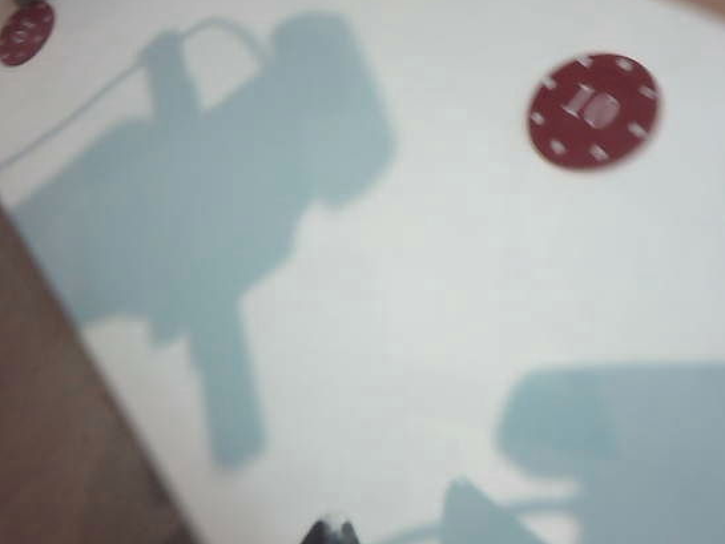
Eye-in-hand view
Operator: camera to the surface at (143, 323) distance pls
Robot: 9.0 in.
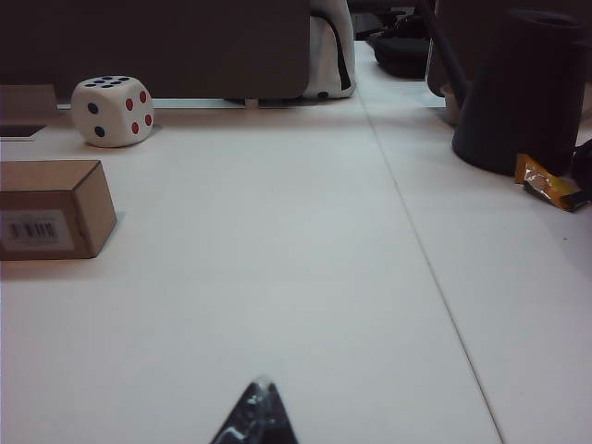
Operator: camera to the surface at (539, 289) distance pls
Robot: 13.1 in.
